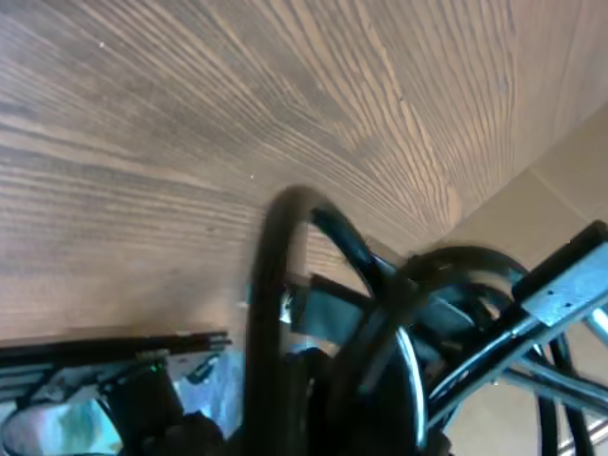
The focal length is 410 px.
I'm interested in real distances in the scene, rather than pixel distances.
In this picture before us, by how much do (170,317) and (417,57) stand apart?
35.9 centimetres

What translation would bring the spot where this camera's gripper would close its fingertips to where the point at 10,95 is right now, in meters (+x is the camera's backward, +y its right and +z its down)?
(-0.099, -0.138, -0.094)

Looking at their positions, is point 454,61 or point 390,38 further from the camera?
point 454,61

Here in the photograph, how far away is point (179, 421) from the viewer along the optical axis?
41.1cm

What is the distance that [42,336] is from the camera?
0.355 meters

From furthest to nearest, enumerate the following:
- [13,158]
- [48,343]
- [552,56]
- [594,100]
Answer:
1. [594,100]
2. [552,56]
3. [48,343]
4. [13,158]

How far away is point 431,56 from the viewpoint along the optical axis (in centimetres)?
34.4

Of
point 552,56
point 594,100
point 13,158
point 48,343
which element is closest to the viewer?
point 13,158

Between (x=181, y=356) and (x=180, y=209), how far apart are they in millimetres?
240

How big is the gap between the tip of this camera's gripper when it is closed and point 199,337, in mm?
471

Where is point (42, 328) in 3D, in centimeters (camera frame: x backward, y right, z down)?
(-34.6, -21.2, 8.2)

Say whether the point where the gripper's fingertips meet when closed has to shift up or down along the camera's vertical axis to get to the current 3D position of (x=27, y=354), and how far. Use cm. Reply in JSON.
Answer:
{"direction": "down", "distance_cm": 7.0}

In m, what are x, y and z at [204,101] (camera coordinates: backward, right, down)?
(-0.256, -0.060, -0.077)

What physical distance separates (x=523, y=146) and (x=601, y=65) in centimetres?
15.7

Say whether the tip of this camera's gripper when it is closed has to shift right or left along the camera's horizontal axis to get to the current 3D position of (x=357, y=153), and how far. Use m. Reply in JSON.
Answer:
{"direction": "right", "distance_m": 0.049}

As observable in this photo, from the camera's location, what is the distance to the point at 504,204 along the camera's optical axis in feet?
2.720

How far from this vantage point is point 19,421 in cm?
37.1

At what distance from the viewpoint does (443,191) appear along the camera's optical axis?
63.4 centimetres

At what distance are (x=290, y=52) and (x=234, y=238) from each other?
0.194 m

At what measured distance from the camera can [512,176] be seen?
79.8 centimetres

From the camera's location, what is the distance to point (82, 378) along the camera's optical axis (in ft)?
1.262

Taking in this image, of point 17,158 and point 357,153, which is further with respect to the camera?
point 357,153

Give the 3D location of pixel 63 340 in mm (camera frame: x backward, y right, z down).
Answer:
(-377, -213, 100)

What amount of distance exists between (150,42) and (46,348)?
28.9 centimetres

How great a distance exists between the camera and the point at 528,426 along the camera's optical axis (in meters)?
0.742

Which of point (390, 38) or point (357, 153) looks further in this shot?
point (357, 153)

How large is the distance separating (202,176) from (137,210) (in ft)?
0.167
